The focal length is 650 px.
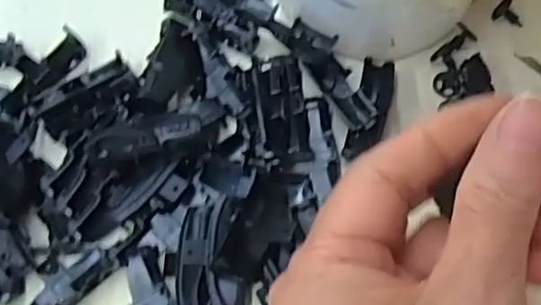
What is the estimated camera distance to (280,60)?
252 mm

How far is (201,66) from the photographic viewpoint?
0.263 metres

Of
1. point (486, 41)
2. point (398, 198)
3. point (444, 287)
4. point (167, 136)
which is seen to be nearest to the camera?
point (444, 287)

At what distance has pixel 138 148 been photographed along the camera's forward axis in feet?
0.765

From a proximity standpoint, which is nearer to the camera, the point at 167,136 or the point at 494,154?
the point at 494,154

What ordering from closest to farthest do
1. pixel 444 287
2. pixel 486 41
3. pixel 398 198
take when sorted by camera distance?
pixel 444 287 < pixel 398 198 < pixel 486 41

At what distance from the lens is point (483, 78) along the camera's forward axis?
0.839 feet

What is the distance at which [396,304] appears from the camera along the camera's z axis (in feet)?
0.502

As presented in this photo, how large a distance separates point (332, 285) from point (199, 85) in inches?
5.01

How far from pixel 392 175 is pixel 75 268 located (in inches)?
5.15

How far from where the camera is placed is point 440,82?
0.843 feet

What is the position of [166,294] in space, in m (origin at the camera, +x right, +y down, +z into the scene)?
(-0.038, 0.051, 0.235)

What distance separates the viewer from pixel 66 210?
0.777ft

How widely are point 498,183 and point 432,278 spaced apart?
28 millimetres

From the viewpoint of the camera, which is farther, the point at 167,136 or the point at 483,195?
the point at 167,136

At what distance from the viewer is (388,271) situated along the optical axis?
165 millimetres

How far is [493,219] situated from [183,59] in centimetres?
14.5

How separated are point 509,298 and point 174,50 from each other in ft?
0.529

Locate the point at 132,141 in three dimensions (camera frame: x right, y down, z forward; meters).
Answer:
(-0.049, -0.004, 0.233)

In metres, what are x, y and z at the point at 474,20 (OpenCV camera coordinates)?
(0.083, -0.054, 0.264)

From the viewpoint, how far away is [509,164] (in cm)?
15.8

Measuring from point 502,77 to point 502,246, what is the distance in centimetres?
12.4
